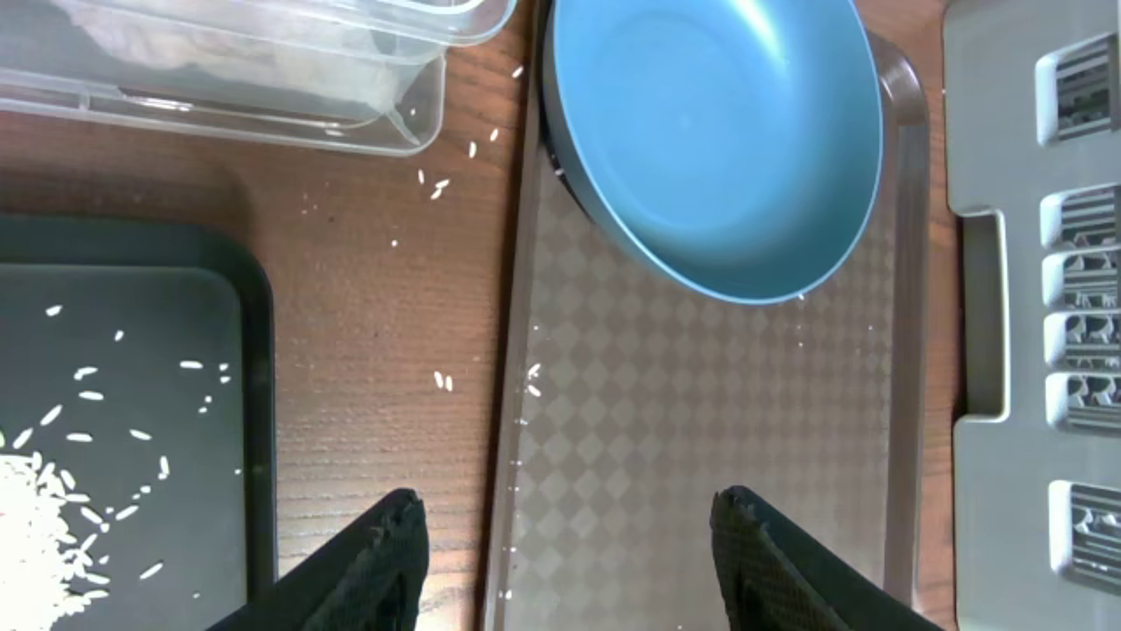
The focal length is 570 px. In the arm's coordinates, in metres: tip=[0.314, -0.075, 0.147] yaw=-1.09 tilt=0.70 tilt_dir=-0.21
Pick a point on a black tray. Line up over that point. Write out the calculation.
Black tray: pixel (158, 281)
Where the gripper would land: (377, 417)
Offset right in the picture ≈ -0.077 m
Offset up in the picture ≈ 0.051 m
Picture right, in the arm's axes = (cos(yaw), sin(yaw)) = (cos(-1.09), sin(-1.09)) = (0.462, -0.887)
Picture up, in the arm's axes = (-sin(yaw), cos(yaw)) = (0.887, 0.462)
Move = offset right × picture right + offset up × picture up = -0.077 × (0.462, -0.887) + 0.051 × (0.887, 0.462) = (0.010, 0.092) m
Target = tip + move = (0.314, -0.075) + (0.010, 0.092) = (0.324, 0.017) m
Length of the move = √(0.010² + 0.092²) = 0.093 m
Lined up before the move (within 0.02 m)? 0.093 ≥ 0.02, so no
